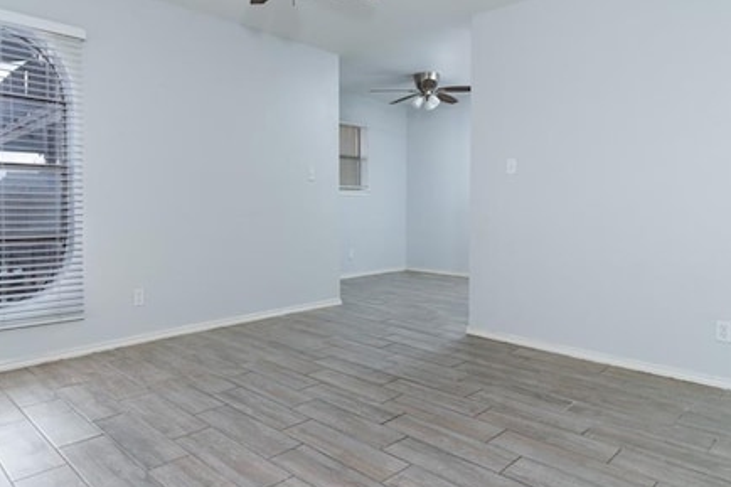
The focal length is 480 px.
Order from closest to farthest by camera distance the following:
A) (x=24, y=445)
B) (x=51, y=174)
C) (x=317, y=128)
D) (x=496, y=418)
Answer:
(x=24, y=445)
(x=496, y=418)
(x=51, y=174)
(x=317, y=128)

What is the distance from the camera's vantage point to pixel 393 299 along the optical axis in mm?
5446

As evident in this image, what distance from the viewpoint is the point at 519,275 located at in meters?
3.80

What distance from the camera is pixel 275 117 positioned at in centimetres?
439

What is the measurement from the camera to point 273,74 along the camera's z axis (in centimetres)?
433

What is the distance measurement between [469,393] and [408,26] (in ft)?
9.83

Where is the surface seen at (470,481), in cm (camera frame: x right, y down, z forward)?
(38, 88, 188)

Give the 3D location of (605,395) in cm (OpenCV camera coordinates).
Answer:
(129, 82, 283)

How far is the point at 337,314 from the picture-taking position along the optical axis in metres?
4.63

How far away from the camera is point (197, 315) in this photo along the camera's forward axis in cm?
387

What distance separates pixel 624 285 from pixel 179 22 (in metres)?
3.73

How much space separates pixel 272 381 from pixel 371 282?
12.7ft

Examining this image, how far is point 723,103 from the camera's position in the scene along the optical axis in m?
2.98

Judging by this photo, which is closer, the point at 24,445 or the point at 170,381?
the point at 24,445

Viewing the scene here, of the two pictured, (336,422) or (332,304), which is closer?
(336,422)

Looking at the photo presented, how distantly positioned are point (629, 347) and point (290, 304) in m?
2.74

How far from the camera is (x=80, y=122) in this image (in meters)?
3.07

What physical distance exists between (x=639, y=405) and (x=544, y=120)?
197cm

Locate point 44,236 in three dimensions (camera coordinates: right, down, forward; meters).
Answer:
(-2.11, -0.04, 2.96)

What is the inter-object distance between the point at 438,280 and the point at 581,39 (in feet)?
12.9

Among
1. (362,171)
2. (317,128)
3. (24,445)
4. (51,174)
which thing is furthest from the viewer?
(362,171)

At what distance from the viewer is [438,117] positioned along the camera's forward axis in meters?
7.47

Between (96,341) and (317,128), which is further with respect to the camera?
(317,128)
